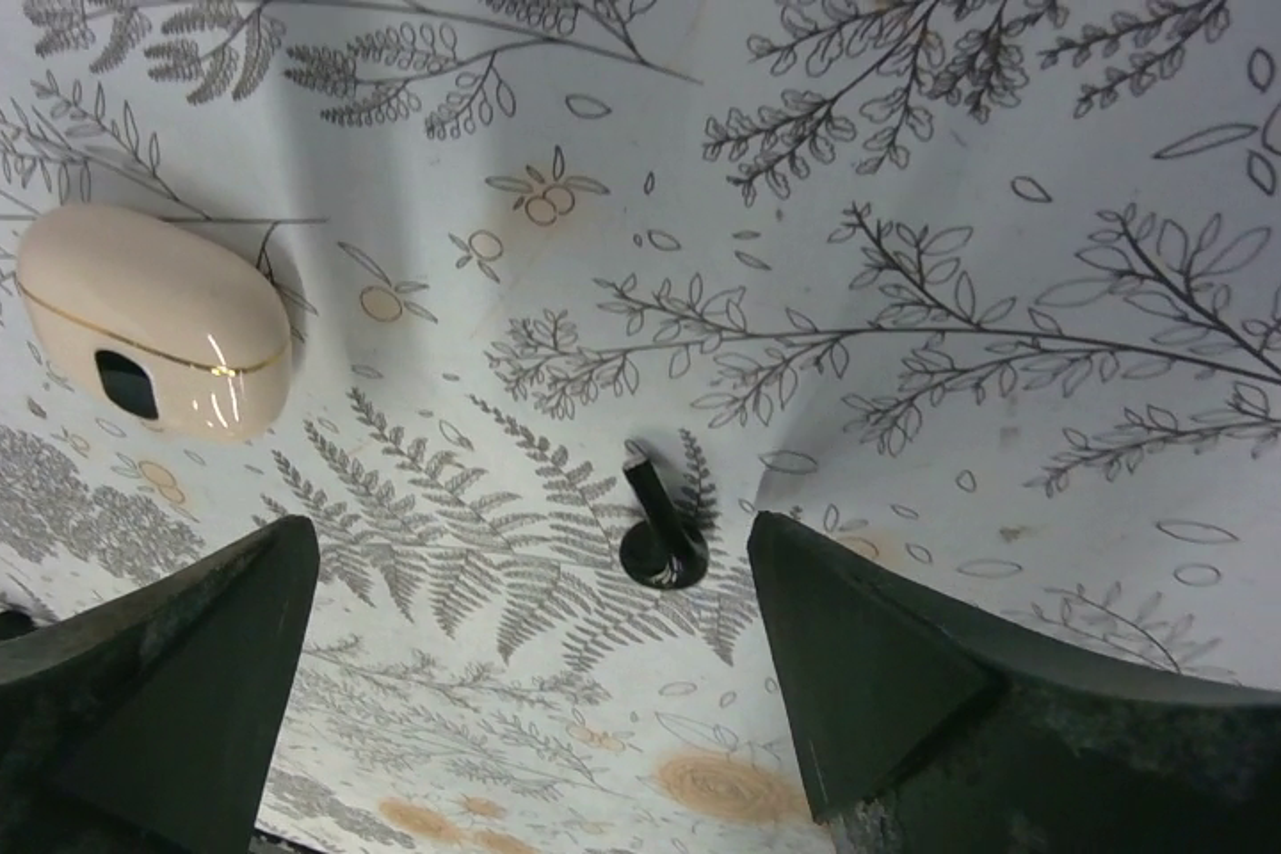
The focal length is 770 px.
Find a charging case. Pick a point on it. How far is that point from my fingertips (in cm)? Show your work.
Where the fingertips would meet: at (533, 530), depth ≈ 14.9 cm
Charging case: at (161, 321), depth ≈ 13.7 cm
Ahead = object depth − fingertip depth = 13.7 − 14.9 = -1.2 cm
Right of the fingertips ≈ -6.6 cm
Down from the fingertips ≈ -3.9 cm
Distance = √(ahead² + right² + down²) = √((-1.2)² + (-6.6)² + (-3.9)²) = 7.8 cm
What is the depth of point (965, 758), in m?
0.075
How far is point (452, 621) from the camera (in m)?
0.221
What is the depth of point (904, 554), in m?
0.152
